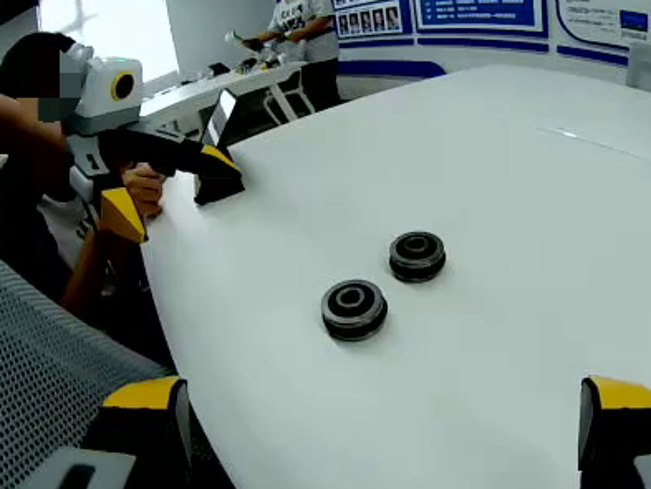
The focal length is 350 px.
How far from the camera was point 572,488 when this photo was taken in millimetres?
106

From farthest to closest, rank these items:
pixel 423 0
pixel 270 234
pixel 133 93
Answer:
pixel 423 0
pixel 270 234
pixel 133 93

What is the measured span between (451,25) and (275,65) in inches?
52.73

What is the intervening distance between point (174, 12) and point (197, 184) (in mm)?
4068

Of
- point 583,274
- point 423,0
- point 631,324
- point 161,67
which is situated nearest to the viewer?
point 631,324

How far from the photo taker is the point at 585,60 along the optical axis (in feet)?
4.80

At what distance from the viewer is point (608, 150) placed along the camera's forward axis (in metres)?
0.36

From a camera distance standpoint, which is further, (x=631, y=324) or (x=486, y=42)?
(x=486, y=42)

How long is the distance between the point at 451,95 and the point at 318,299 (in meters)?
0.64

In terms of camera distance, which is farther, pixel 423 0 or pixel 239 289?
pixel 423 0

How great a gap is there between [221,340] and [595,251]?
0.31m

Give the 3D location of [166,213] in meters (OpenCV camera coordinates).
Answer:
(-0.227, -0.040, 0.460)

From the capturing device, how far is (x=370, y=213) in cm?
34.9

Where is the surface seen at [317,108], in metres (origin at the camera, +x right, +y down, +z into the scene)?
(-0.073, -0.881, 2.176)

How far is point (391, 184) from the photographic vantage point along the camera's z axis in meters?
0.39

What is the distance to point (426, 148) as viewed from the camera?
461 mm

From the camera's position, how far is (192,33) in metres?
3.37

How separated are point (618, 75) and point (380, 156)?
201.9 centimetres

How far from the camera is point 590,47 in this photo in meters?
1.39

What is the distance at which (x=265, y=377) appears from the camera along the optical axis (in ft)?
0.70

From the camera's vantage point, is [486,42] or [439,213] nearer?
[439,213]

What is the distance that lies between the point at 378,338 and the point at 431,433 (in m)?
0.07

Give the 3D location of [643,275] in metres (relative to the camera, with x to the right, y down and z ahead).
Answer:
(0.243, 0.031, 0.189)
